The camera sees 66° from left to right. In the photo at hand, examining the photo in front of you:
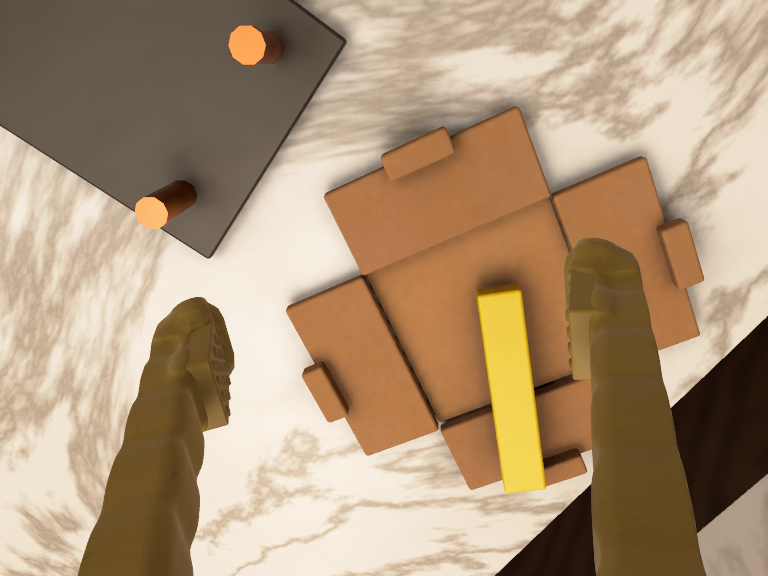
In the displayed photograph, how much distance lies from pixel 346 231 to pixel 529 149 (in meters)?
0.10

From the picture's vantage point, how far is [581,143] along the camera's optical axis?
1.019ft

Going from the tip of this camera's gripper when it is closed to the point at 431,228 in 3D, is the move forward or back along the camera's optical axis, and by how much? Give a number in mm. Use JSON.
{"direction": "forward", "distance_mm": 145}

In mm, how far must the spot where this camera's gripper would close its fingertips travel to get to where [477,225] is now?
156

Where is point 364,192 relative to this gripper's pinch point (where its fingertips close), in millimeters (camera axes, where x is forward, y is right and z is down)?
(139, -13, -56)

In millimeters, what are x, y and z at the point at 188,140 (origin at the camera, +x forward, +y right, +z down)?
(310, -102, -77)

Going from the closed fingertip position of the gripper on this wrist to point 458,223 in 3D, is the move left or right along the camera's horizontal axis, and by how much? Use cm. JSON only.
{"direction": "right", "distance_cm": 3.7}

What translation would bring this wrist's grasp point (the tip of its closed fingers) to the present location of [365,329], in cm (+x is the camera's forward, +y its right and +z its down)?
(16.8, -1.3, 1.8)

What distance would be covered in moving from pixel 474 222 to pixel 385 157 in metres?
0.06

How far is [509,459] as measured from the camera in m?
0.34

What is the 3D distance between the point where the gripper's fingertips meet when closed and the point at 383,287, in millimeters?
167

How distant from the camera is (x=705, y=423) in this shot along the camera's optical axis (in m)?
0.47

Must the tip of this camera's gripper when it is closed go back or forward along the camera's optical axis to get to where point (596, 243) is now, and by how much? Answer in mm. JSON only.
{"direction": "back", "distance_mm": 20}

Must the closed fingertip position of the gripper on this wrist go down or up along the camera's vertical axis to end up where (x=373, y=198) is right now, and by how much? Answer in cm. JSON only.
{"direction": "up", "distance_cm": 5.3}

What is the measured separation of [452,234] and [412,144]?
0.05m

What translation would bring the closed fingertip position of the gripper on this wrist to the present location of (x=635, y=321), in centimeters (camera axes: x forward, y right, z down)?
(-4.9, 5.0, 0.2)

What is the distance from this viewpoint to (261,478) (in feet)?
1.30

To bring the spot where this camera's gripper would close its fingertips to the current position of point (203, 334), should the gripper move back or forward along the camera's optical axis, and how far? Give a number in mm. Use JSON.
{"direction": "back", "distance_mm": 19}

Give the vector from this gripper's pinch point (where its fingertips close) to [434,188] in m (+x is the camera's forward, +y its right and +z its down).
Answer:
(0.137, 0.024, -0.058)

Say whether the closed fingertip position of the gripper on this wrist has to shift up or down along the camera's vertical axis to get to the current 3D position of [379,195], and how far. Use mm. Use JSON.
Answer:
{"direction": "up", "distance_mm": 54}
